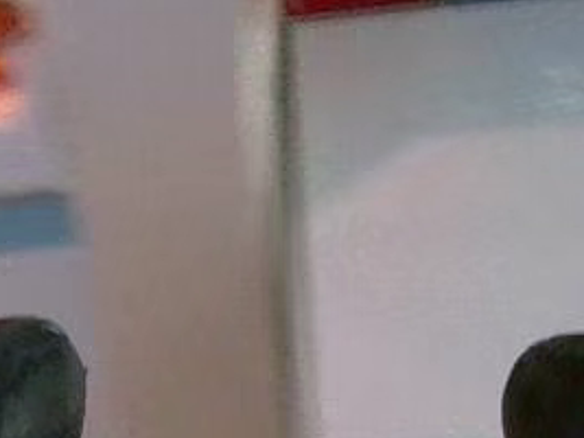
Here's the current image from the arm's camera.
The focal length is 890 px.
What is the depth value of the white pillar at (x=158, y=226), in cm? It's roughly 38.5 cm from the lens.
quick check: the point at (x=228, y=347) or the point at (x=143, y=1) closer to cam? That's the point at (x=143, y=1).
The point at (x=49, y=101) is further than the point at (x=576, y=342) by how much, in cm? By about 27.1 cm.
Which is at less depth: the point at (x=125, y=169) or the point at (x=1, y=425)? That's the point at (x=1, y=425).
